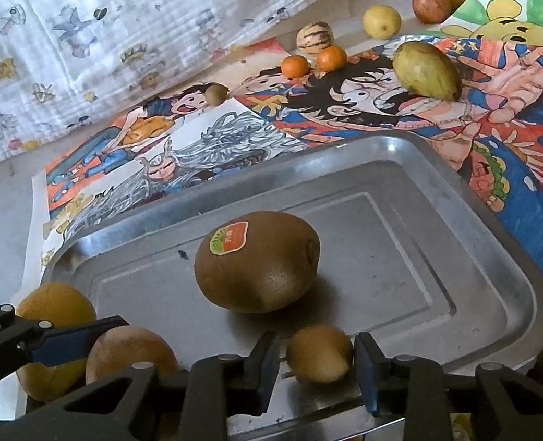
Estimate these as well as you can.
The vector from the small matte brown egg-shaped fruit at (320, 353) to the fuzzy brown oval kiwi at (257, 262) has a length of 59 mm.
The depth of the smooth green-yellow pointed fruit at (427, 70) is 321 mm.
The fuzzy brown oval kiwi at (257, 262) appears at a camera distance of 177 mm.
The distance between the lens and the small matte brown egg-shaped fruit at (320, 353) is 130 mm.
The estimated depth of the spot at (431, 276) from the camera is 191 mm.
